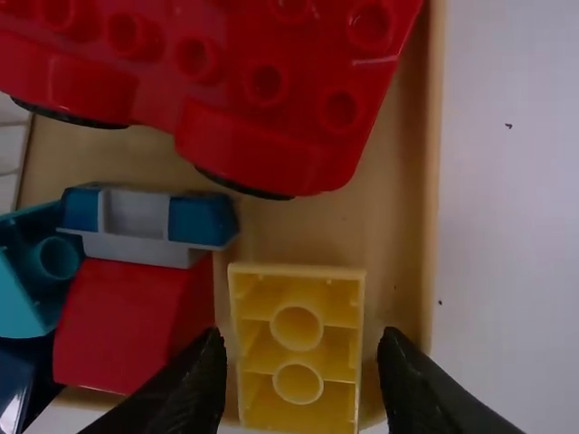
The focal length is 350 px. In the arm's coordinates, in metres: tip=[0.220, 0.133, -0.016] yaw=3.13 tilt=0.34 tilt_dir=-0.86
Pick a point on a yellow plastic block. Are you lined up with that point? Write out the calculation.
Yellow plastic block: pixel (298, 355)
Going straight down, the gripper lands at: (299, 348)
Gap right in the picture ≈ 0.001 m
Gap up in the picture ≈ 0.001 m
Picture right, in the arm's axes = (cos(yaw), sin(yaw)) = (cos(3.13), sin(3.13)) = (-1.000, 0.012)
Picture up, in the arm's axes = (-sin(yaw), cos(yaw)) = (-0.012, -1.000)
Move = gap right × picture right + gap up × picture up = 0.001 × (-1.000, 0.012) + 0.001 × (-0.012, -1.000) = (-0.001, -0.001) m
New position = tip + move = (0.220, 0.133) + (-0.001, -0.001) = (0.219, 0.132) m
Distance to move = √((-0.001)² + (-0.001)²) = 0.001 m
Lined up (within 0.02 m)? 0.001 < 0.02, so yes
